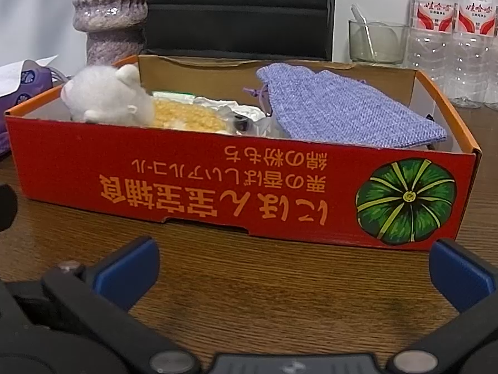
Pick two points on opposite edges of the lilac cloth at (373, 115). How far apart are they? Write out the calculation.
True span ≈ 13.1 cm
Opposite edges: (269, 97), (442, 127)
Apparent span = √((442 − 269)² + (127 − 97)²) = 176 px
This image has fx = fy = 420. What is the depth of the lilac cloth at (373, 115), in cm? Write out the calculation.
Distance = focal length × true span / apparent span = 420 × 13.1 / 176 = 31.3 cm
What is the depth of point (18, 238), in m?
0.238
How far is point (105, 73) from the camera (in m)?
0.257
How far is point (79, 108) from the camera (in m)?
0.249
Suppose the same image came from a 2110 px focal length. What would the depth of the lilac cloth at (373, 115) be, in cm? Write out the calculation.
Distance = focal length × true span / apparent span = 2110 × 13.1 / 176 = 157.1 cm
